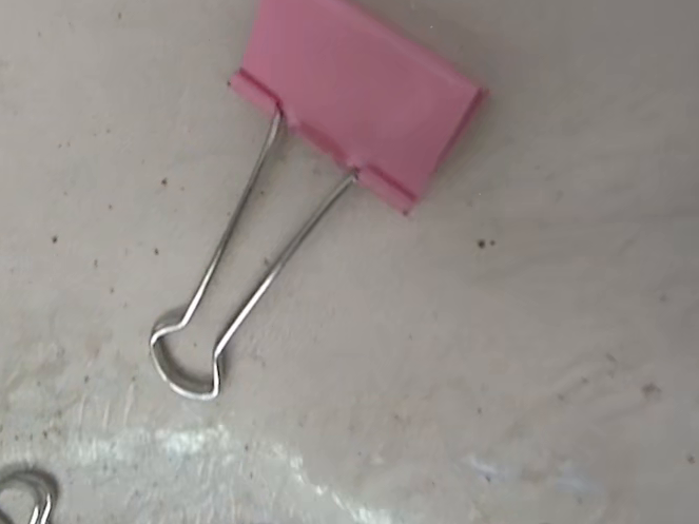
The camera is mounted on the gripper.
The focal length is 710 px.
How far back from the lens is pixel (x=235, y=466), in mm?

Approx. 178 mm.

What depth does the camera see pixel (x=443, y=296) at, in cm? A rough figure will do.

Approx. 17 cm.

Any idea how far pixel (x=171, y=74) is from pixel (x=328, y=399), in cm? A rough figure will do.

Approx. 8 cm.

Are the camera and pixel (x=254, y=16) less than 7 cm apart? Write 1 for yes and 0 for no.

0

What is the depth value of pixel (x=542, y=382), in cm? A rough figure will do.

Approx. 16 cm.

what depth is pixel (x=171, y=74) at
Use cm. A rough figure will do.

Approx. 17 cm.

